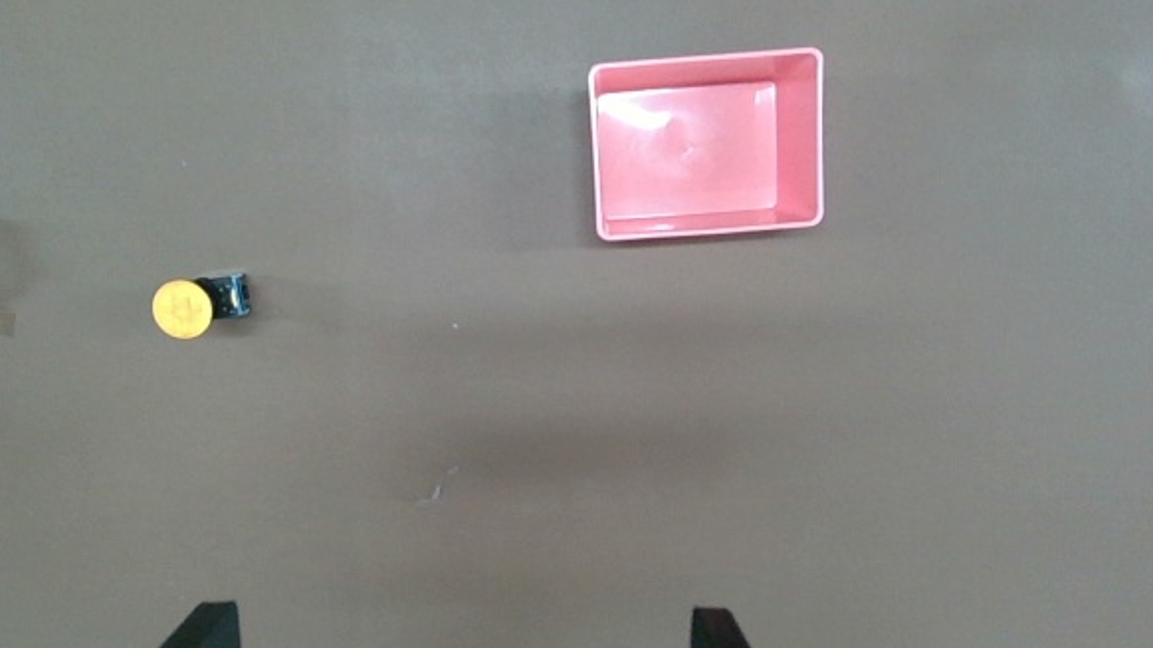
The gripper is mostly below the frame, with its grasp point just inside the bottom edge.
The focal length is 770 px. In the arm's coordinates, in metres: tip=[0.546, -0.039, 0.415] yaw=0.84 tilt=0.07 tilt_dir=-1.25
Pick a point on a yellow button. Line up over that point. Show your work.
Yellow button: pixel (183, 306)
Spot straight below the gripper: (523, 330)
Error right in the picture ≈ -0.220 m
Error up in the picture ≈ 0.030 m
Picture right, in the arm's axes = (cos(yaw), sin(yaw)) = (cos(0.84), sin(0.84)) = (0.667, 0.745)
Picture up, in the arm's axes = (-sin(yaw), cos(yaw)) = (-0.745, 0.667)
Move = error right · picture right + error up · picture up = -0.220 · (0.667, 0.745) + 0.030 · (-0.745, 0.667) = (-0.169, -0.144) m
Target = tip + move = (0.546, -0.039) + (-0.169, -0.144) = (0.377, -0.183) m
Length of the move = √((-0.169)² + (-0.144)²) = 0.222 m
Lined up to begin with (within 0.02 m)? 0.222 ≥ 0.02, so no
